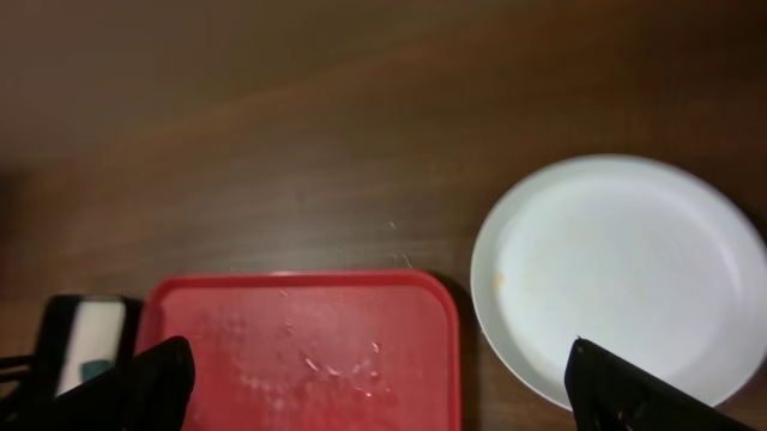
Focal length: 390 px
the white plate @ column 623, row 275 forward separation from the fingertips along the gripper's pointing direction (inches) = 6.5
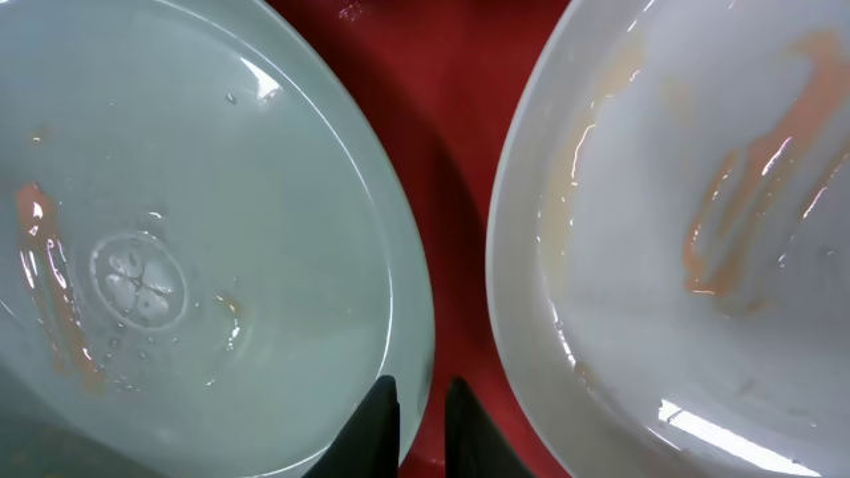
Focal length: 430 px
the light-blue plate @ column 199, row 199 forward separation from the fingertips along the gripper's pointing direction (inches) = 1.3
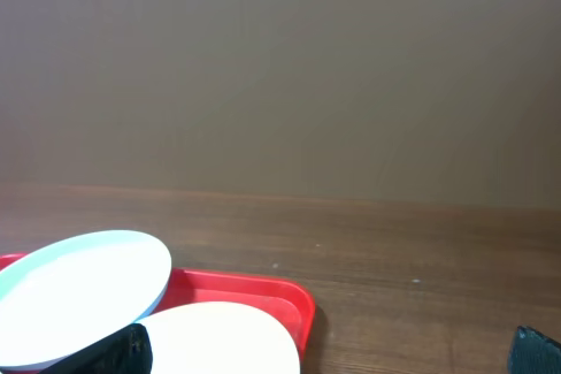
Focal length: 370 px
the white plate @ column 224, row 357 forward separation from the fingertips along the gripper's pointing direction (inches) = 6.3
